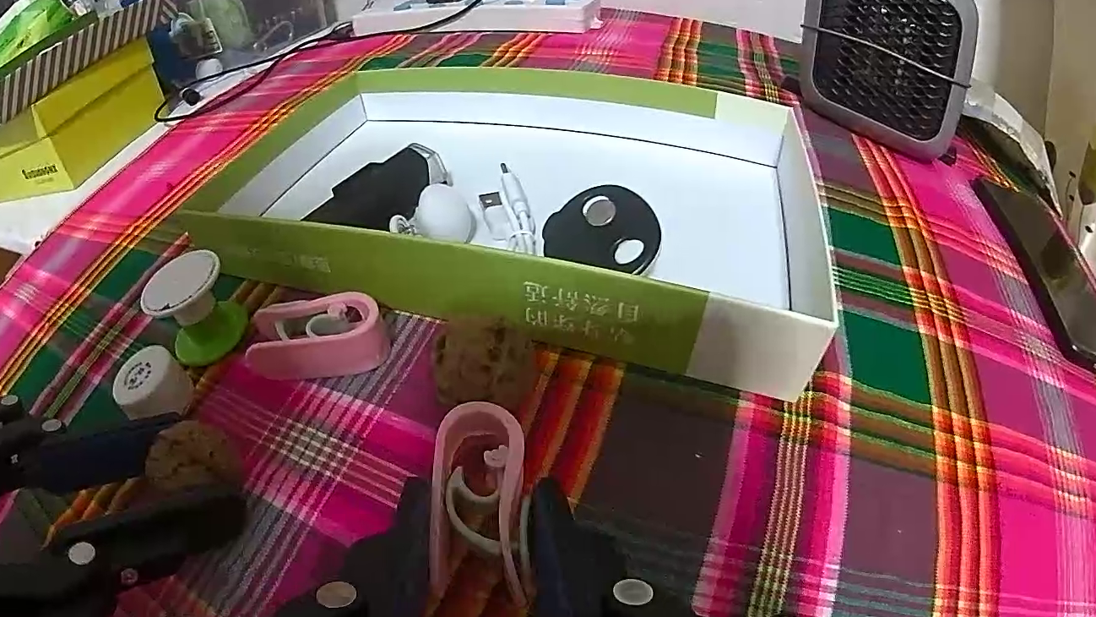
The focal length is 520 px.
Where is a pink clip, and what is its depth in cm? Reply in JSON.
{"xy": [333, 344], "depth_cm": 15.5}
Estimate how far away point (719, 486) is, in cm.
12.7
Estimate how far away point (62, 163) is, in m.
0.330
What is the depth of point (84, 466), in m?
0.120
